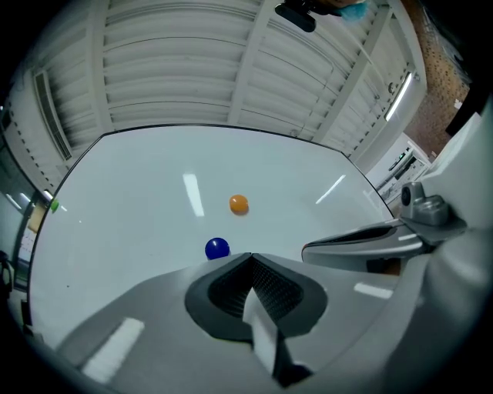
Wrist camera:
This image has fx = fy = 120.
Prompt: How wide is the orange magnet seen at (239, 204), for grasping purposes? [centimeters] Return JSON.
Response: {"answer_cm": 2.9}

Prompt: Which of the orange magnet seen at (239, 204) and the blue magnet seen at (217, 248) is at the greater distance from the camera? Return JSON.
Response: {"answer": "orange magnet"}

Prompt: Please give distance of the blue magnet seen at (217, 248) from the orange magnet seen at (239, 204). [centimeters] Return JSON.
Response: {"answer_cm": 7.0}

